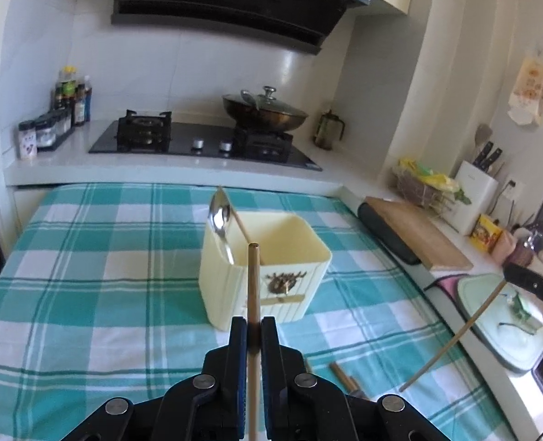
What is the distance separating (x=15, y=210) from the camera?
22.30 inches

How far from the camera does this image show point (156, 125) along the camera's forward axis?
859 millimetres

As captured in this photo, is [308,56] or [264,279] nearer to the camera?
[264,279]

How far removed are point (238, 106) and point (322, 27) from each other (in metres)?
0.561

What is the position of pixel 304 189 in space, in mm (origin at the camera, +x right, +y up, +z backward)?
(102, 97, -867)

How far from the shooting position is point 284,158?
97.9cm

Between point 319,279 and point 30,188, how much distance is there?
776 mm

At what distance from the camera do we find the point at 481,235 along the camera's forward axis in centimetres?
83.9

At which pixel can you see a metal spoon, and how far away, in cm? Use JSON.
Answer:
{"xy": [220, 225], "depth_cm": 39.2}

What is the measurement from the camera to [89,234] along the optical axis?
477 millimetres

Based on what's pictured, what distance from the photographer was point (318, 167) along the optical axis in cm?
96.6

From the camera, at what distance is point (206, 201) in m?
0.689

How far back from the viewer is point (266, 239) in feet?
1.528

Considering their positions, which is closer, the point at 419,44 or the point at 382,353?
the point at 382,353

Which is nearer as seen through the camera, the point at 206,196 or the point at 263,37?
the point at 206,196

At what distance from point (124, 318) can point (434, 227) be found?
0.844 meters

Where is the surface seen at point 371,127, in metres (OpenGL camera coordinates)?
(0.421, 0.397, -1.094)

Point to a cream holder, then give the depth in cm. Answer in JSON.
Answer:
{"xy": [267, 280], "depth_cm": 34.9}

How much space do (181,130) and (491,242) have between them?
124.5 cm
